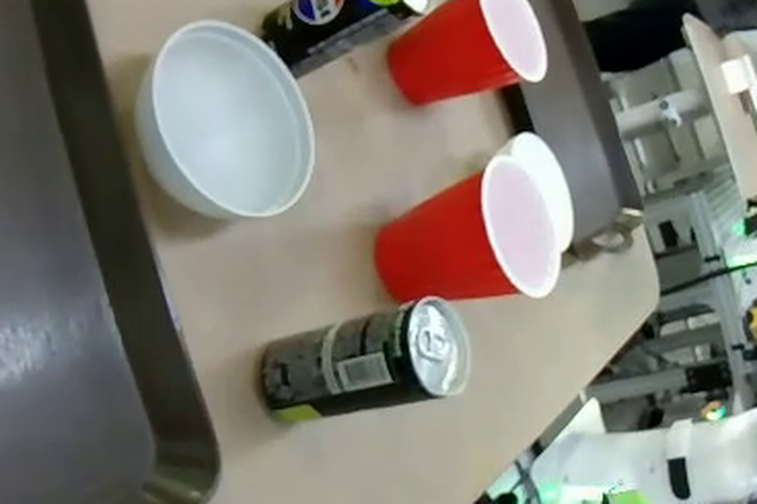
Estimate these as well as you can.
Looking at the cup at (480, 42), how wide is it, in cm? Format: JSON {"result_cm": 8.0}
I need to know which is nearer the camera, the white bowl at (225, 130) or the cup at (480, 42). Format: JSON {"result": "white bowl"}
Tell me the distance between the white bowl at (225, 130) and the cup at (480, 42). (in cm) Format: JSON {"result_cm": 22.4}
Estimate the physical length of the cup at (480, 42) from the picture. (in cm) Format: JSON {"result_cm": 12.9}
